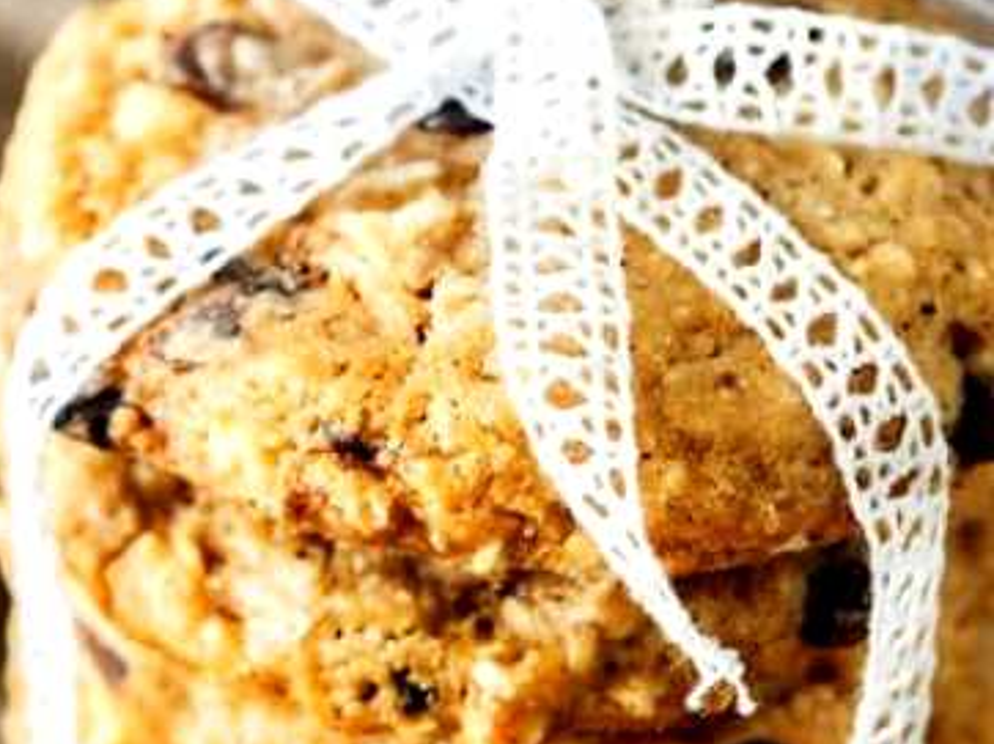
<question>Quick one: depth of the ribbon tail at (885, 706)? Roughly is fine. Use a full sentence.</question>
<answer>The ribbon tail at (885, 706) is at a depth of 15 in.</answer>
<question>How far back from the lens is the cookie at (437, 616)? Roughly is fine. Use a full sentence.</question>
<answer>The z-distance from the camera to the cookie at (437, 616) is 15 in.</answer>
